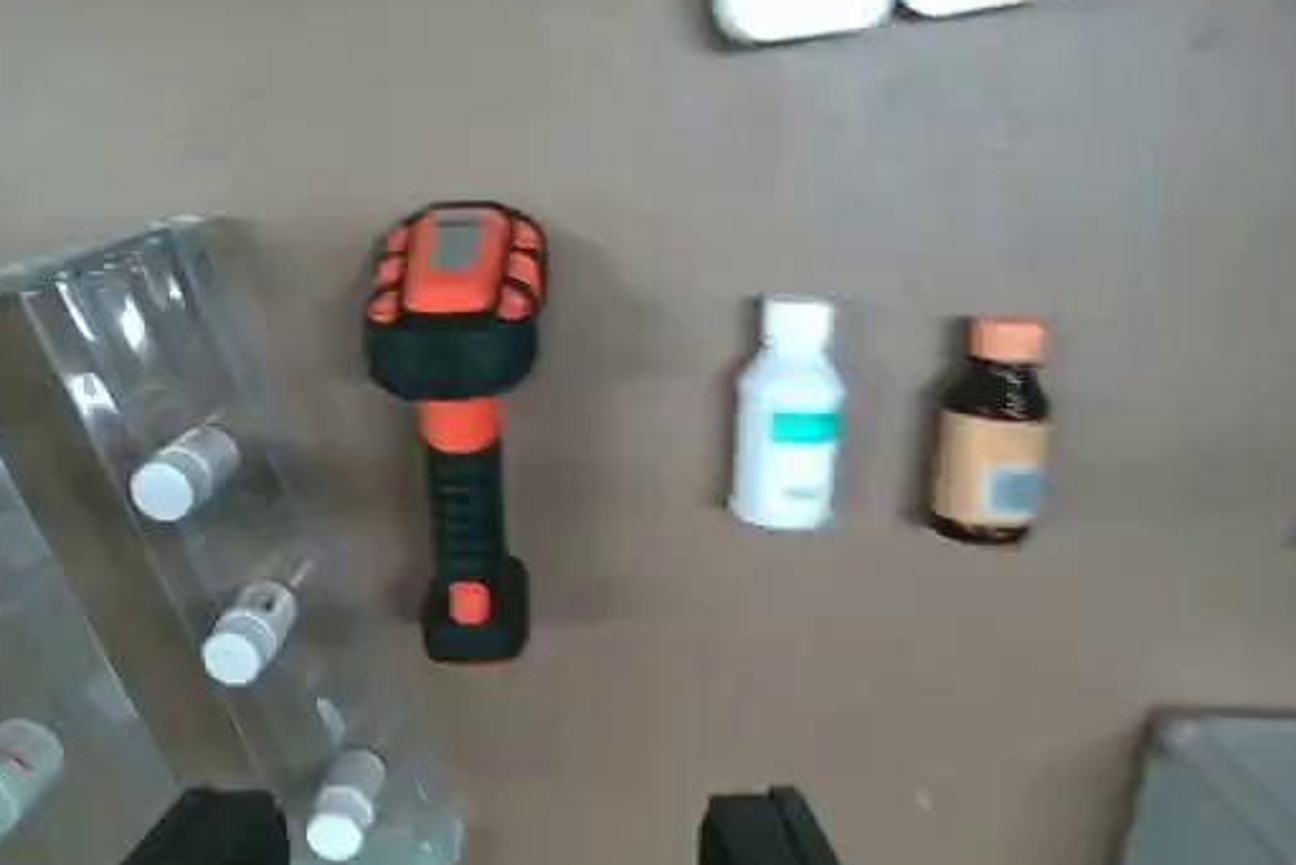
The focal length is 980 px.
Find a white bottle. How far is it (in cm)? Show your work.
Location: (790, 391)
Edge pixels: (782, 529), (797, 299)
Span in pixels = sqrt((797 - 782)**2 + (529 - 299)**2) = 230 px
Physical span ~ 10.2 cm
Depth = focal length * physical span / span in pixels = 980 * 10.2 / 230 = 43.5 cm
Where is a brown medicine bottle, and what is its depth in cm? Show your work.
Location: (992, 412)
Edge pixels: (982, 544), (1004, 317)
Span in pixels = sqrt((1004 - 982)**2 + (544 - 317)**2) = 228 px
Physical span ~ 10.1 cm
Depth = focal length * physical span / span in pixels = 980 * 10.1 / 228 = 43.4 cm
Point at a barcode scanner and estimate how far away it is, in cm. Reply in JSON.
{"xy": [462, 267], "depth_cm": 38.9}
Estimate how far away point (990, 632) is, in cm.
50.6
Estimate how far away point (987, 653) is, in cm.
51.0
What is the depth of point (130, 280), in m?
0.458
